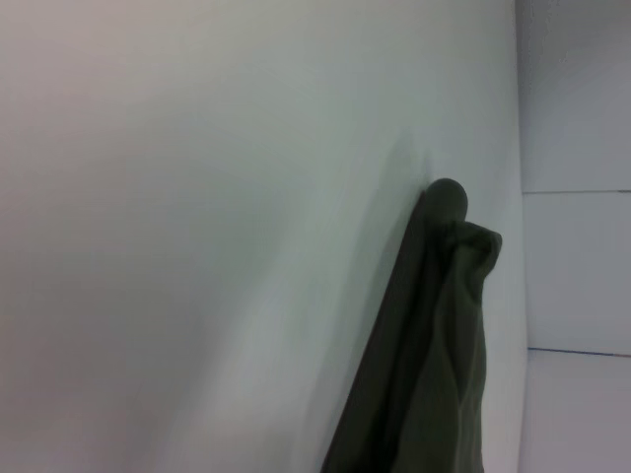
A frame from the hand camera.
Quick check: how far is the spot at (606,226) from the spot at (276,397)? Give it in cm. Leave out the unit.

99.9

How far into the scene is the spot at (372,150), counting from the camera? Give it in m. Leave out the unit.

0.255

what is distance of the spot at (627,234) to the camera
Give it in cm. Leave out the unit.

102.3

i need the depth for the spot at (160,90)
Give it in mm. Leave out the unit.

121

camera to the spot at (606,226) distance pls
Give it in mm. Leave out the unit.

1026

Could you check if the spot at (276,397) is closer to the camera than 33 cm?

yes

